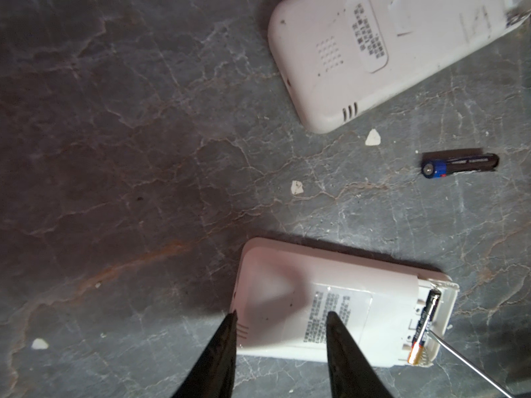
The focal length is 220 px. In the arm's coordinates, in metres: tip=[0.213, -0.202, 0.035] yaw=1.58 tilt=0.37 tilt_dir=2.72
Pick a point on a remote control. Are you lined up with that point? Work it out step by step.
Remote control: pixel (275, 275)
Where the gripper would land: (274, 308)
Offset right in the image ≈ 0.000 m
Offset up in the image ≈ 0.016 m
Image right, in the arm's axes = (cos(yaw), sin(yaw)) = (cos(1.58), sin(1.58)) = (-0.009, 1.000)
Image up, in the arm's axes = (-sin(yaw), cos(yaw)) = (-1.000, -0.009)
Move = offset right · image right + offset up · image up = 0.000 · (-0.009, 1.000) + 0.016 · (-1.000, -0.009) = (-0.016, 0.000) m
Goal = tip + move = (0.213, -0.202) + (-0.016, 0.000) = (0.197, -0.202) m
Distance to move = √((-0.016)² + 0.000²) = 0.016 m
Lined up (within 0.02 m)? 0.016 < 0.02, so yes
